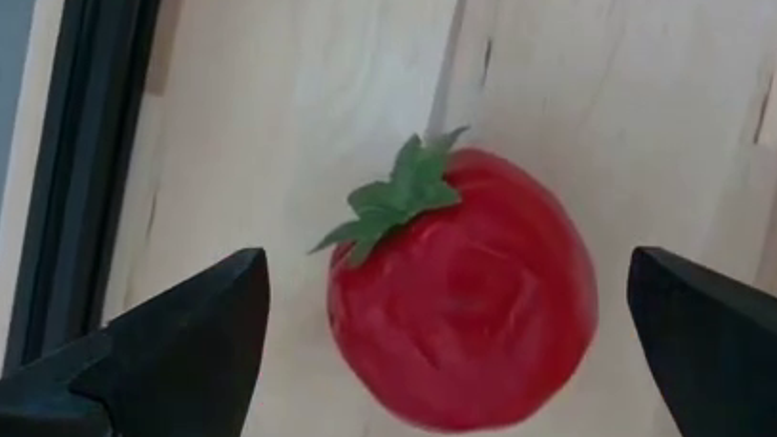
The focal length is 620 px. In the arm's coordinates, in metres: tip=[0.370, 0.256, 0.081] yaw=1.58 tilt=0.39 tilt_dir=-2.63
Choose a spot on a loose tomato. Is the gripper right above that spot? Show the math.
Loose tomato: pixel (462, 291)
Where the gripper would land: (460, 261)
Offset right in the image ~ 0.000 m
Offset up in the image ~ -0.006 m
Image right, in the arm's axes = (cos(yaw), sin(yaw)) = (cos(1.58), sin(1.58)) = (-0.009, 1.000)
Image up, in the arm's axes = (-sin(yaw), cos(yaw)) = (-1.000, -0.009)
Move = offset right * image right + offset up * image up = 0.000 * (-0.009, 1.000) + (-0.006) * (-1.000, -0.009) = (0.006, 0.000) m
New position = tip + move = (0.370, 0.256) + (0.006, 0.000) = (0.376, 0.256) m
Distance to move = sqrt(0.006**2 + 0.000**2) = 0.006 m
Lined up (within 0.02 m)? 0.006 < 0.02, so yes
